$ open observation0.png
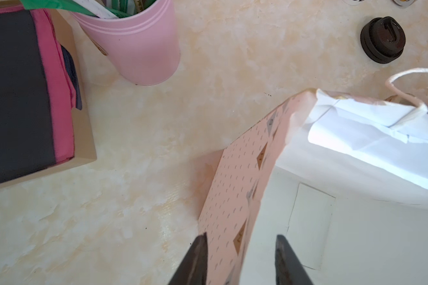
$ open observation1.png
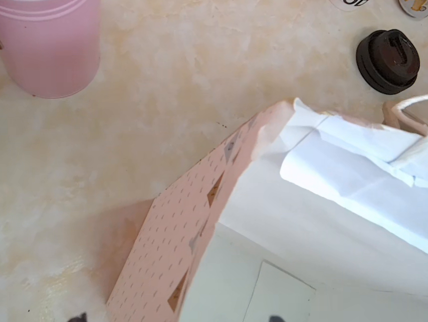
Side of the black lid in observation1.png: right.
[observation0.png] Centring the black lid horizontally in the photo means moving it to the left.
